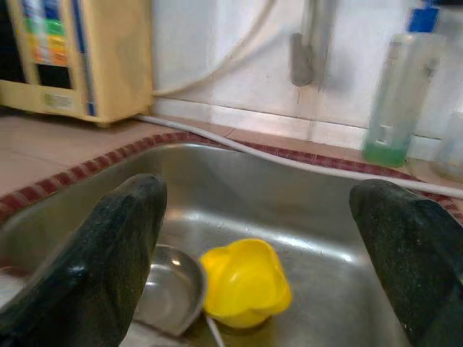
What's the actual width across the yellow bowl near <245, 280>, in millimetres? My estimate is 99 millimetres.
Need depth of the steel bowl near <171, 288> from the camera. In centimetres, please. The camera is 38.7 centimetres from the steel bowl near <171, 288>.
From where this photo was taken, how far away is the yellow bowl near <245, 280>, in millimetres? The depth is 372 millimetres.
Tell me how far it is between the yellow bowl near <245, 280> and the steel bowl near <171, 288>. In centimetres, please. Around 10.1 centimetres, point to point.
